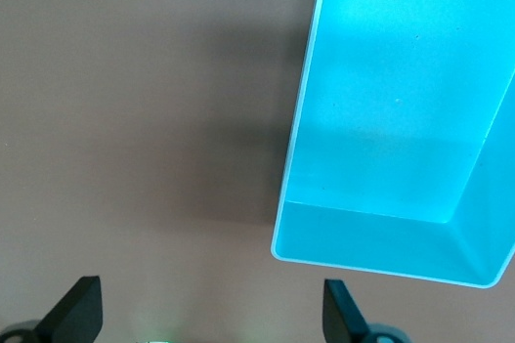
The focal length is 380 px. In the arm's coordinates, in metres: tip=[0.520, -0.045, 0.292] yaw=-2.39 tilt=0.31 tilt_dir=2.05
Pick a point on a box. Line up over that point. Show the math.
Box: at (385, 237)
Where the gripper would land: (250, 99)
Error right in the picture ≈ 0.162 m
Error up in the picture ≈ -0.155 m
Picture right, in the arm's axes = (cos(yaw), sin(yaw)) = (cos(-2.39), sin(-2.39)) = (-0.731, -0.683)
Picture up, in the arm's axes = (-sin(yaw), cos(yaw)) = (0.683, -0.731)
Move = error right · picture right + error up · picture up = 0.162 · (-0.731, -0.683) + (-0.155) · (0.683, -0.731) = (-0.224, 0.003) m
Goal = tip + move = (0.520, -0.045) + (-0.224, 0.003) = (0.296, -0.042) m
Distance to move = √((-0.224)² + 0.003²) = 0.224 m
Lined up to begin with (within 0.02 m)? 0.224 ≥ 0.02, so no
